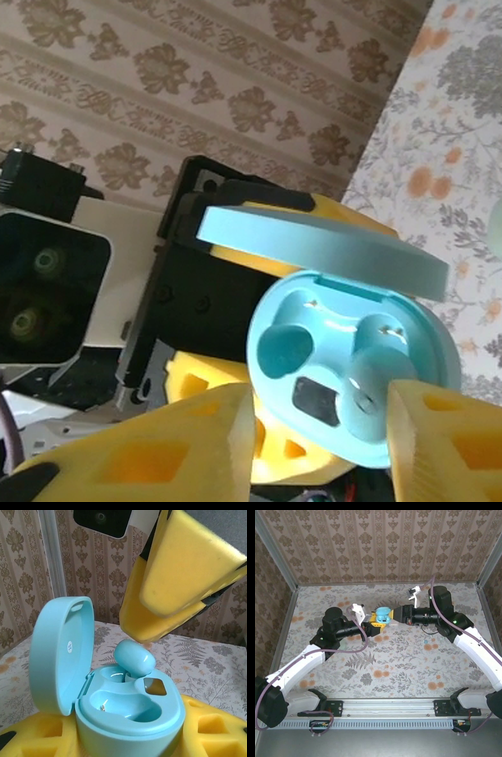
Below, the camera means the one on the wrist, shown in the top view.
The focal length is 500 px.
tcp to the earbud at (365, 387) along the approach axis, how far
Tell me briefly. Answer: 0.012 m from the fingertips.
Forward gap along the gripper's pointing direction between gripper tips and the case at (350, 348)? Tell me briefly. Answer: Around 0.022 m forward.
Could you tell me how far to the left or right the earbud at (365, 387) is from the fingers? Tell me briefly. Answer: Approximately 0.010 m right.
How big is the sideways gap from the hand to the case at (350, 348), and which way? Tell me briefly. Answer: Estimate: 0.007 m right.
